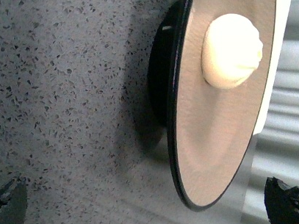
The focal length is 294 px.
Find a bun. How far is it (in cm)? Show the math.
Location: (231, 50)
Endpoints: (228, 88), (235, 14)
Span in the image = sqrt((235 - 228)^2 + (88 - 14)^2) = 74 px
Real span ≈ 5.7 cm
Distance from the camera = focal length * real span / span in the image = 294 * 5.7 / 74 = 22.6 cm
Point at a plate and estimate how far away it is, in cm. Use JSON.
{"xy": [226, 153], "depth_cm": 28.8}
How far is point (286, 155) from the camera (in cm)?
64.5
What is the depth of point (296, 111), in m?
0.60
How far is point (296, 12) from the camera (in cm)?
60.0
